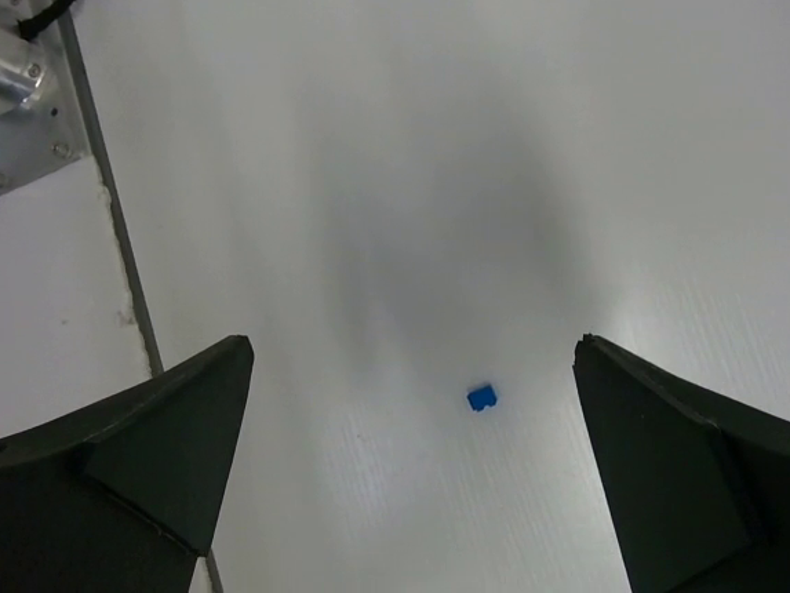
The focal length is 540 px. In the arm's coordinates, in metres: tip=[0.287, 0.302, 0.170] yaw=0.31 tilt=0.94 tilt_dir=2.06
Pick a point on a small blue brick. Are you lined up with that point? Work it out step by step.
Small blue brick: pixel (484, 396)
Where the gripper would land if lowered straight down: (484, 323)
Gap right in the picture ≈ 0.000 m
Gap up in the picture ≈ -0.044 m
Picture right, in the arm's axes = (cos(yaw), sin(yaw)) = (cos(0.31), sin(0.31)) = (0.952, 0.305)
Picture up, in the arm's axes = (-sin(yaw), cos(yaw)) = (-0.305, 0.952)
Move = gap right · picture right + gap up · picture up = 0.000 · (0.952, 0.305) + (-0.044) · (-0.305, 0.952) = (0.013, -0.042) m
Target = tip + move = (0.287, 0.302) + (0.013, -0.042) = (0.300, 0.260) m
Distance to move = √(0.013² + (-0.042)²) = 0.044 m
Lined up (within 0.02 m)? 0.044 ≥ 0.02, so no
